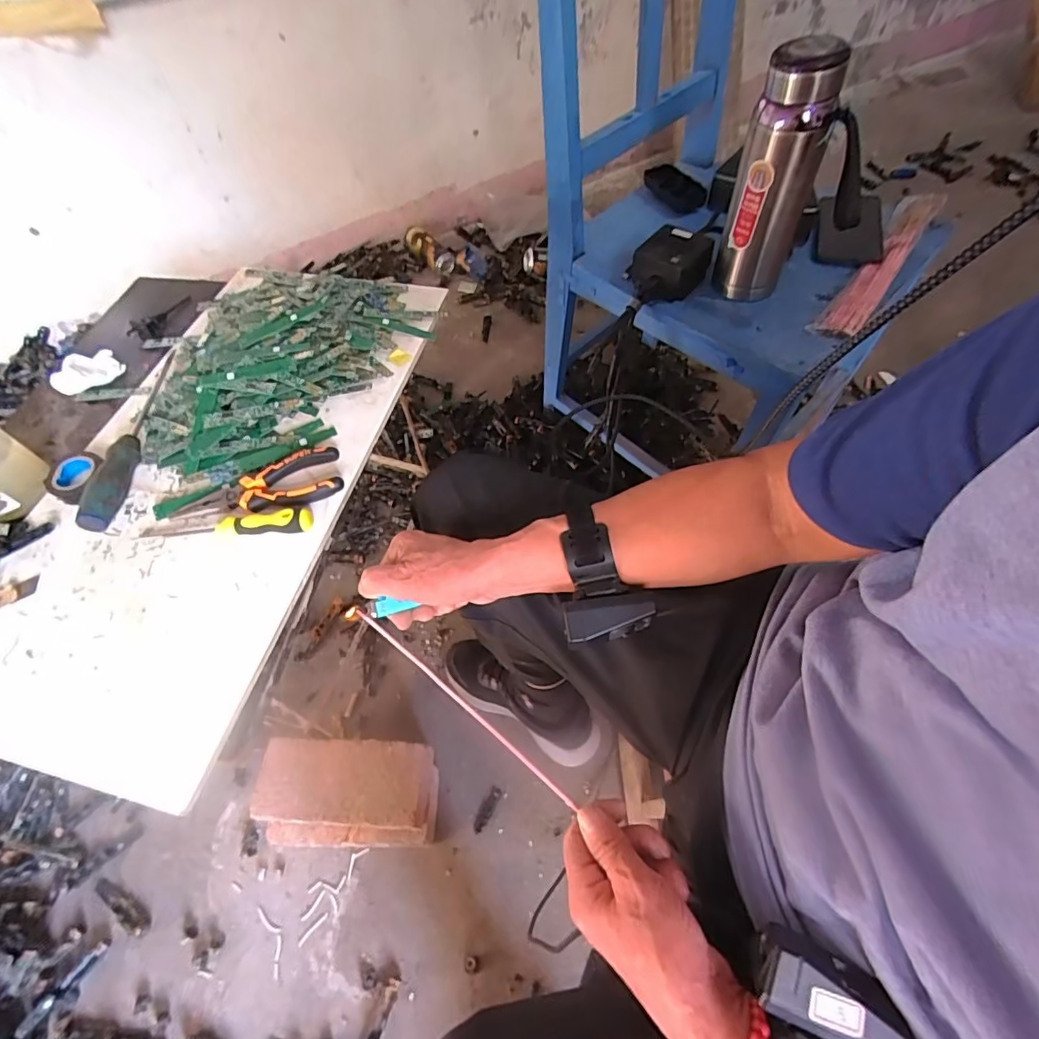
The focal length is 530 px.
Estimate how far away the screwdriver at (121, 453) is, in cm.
54.0
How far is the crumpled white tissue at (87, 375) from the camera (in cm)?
60.7
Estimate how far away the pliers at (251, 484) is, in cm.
49.7
